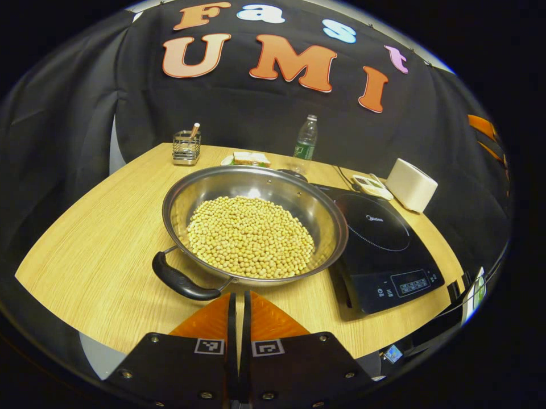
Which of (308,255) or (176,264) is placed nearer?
(176,264)

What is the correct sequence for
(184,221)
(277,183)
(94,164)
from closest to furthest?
(184,221) < (277,183) < (94,164)

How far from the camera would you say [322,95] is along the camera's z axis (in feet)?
2.127

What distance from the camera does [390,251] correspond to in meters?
0.266

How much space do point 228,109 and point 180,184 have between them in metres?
0.599

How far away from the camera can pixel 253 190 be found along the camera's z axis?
1.202 feet

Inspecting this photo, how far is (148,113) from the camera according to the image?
0.622 metres

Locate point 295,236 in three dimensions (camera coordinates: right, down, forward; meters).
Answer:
(0.039, 0.060, 0.304)

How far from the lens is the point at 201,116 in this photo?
2.225 ft

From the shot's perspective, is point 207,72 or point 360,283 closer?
point 360,283

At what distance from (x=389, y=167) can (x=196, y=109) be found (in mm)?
1017

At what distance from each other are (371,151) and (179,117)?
94.6 centimetres

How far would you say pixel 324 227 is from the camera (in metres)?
0.297

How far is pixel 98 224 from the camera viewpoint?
0.224 meters

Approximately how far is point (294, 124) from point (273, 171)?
514mm

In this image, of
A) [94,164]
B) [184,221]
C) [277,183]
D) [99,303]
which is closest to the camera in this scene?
[99,303]

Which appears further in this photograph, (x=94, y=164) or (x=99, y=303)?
(x=94, y=164)

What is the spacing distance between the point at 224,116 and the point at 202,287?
2.478ft

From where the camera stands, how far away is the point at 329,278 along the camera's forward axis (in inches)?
10.54

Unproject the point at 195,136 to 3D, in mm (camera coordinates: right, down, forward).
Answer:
(-219, -233, 464)

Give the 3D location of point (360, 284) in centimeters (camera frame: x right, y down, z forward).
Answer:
(12.2, 11.6, 19.9)

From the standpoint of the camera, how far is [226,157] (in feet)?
2.079

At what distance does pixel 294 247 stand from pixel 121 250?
0.282m
